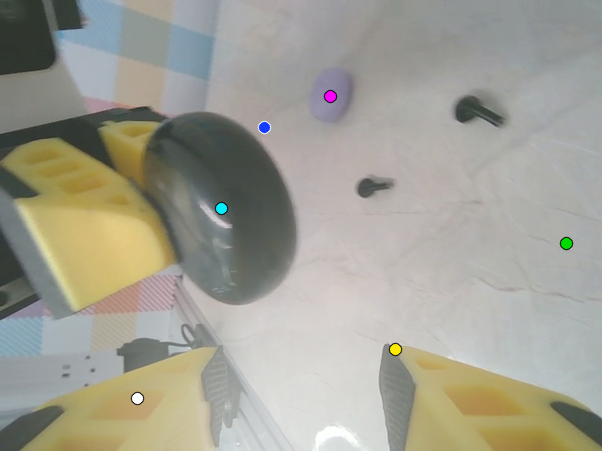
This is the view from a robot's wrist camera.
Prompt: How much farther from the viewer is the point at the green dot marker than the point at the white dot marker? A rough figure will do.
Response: Approx. 11 cm

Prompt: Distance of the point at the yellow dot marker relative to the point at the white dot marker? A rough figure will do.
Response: Approx. 5 cm

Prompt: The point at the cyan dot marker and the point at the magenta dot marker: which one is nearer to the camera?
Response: The point at the cyan dot marker

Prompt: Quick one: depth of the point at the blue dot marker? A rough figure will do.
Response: Approx. 49 cm

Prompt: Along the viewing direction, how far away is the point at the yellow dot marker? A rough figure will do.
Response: Approx. 8 cm

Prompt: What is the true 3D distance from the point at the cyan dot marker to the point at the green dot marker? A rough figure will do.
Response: Approx. 18 cm

